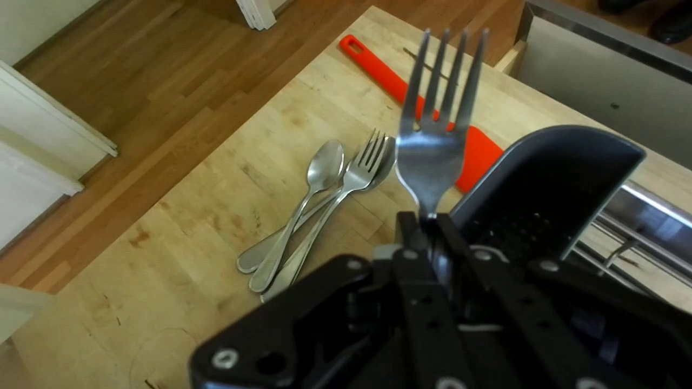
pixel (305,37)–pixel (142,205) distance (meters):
0.99
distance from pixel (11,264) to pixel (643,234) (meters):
1.99
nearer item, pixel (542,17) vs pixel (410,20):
pixel (542,17)
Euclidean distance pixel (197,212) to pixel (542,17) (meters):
0.48
